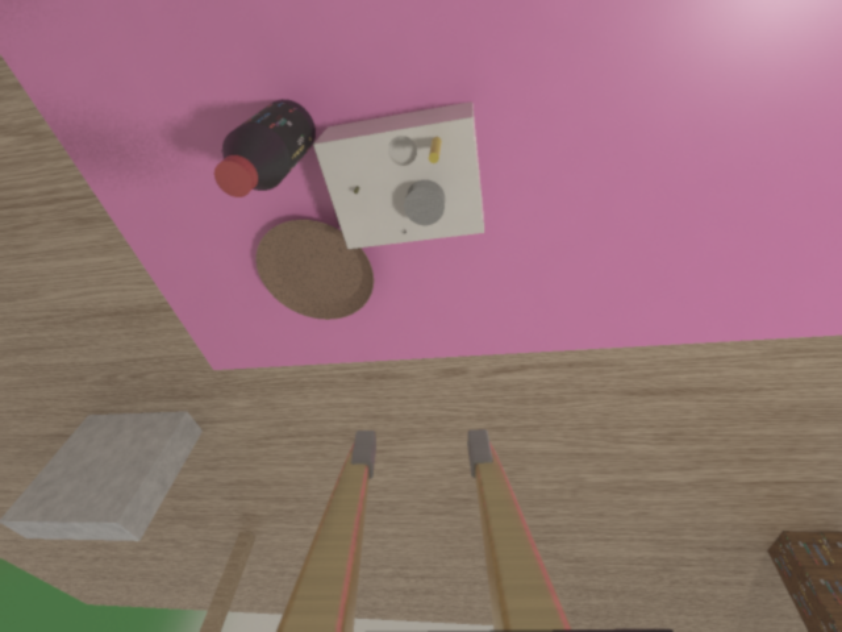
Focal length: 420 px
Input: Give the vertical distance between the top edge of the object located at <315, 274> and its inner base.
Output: 0.014 m
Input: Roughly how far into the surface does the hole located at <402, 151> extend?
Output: 0.008 m
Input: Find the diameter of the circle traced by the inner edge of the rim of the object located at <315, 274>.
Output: 0.149 m
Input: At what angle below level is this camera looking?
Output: 50°
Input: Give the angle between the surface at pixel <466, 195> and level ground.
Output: 0°
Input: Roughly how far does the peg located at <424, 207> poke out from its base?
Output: 0.020 m
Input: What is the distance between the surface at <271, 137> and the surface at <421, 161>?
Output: 0.134 m
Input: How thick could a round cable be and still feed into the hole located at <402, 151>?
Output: 0.028 m
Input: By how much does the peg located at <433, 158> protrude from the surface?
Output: 0.043 m
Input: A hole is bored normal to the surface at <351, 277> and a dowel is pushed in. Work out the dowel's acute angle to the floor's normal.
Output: 0°
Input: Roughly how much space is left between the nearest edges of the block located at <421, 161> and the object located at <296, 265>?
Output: 0.009 m
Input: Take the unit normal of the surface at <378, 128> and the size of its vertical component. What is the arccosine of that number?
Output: 89°
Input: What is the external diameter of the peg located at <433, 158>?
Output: 0.009 m
